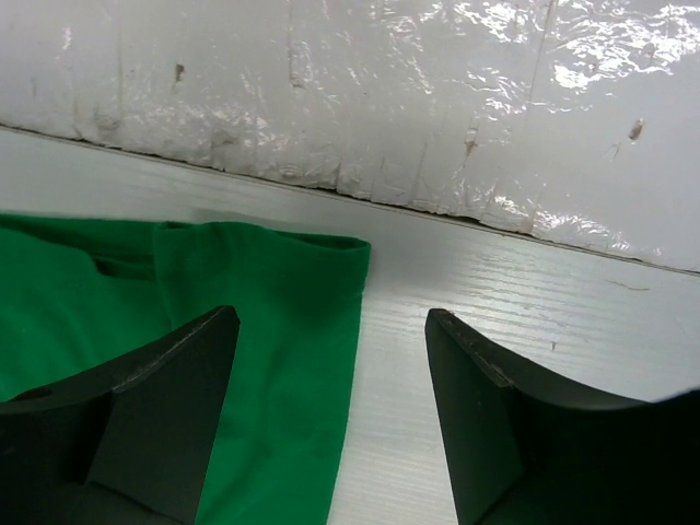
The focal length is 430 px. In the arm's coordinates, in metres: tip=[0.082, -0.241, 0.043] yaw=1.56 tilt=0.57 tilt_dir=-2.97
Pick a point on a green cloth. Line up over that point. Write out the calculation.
Green cloth: at (93, 289)
Spot straight below the gripper: (338, 292)
Error right in the image ≈ -0.102 m
Error up in the image ≈ -0.001 m
Image right, in the arm's axes = (cos(yaw), sin(yaw)) = (cos(1.56), sin(1.56)) = (0.011, 1.000)
Image up, in the arm's axes = (-sin(yaw), cos(yaw)) = (-1.000, 0.011)
Move = error right · image right + error up · image up = -0.102 · (0.011, 1.000) + (-0.001) · (-1.000, 0.011) = (0.000, -0.102) m
Goal = tip + move = (0.082, -0.241) + (0.000, -0.102) = (0.082, -0.343) m
Length of the move = √(0.000² + (-0.102)²) = 0.102 m
Lined up before the move (within 0.02 m)? 0.102 ≥ 0.02, so no
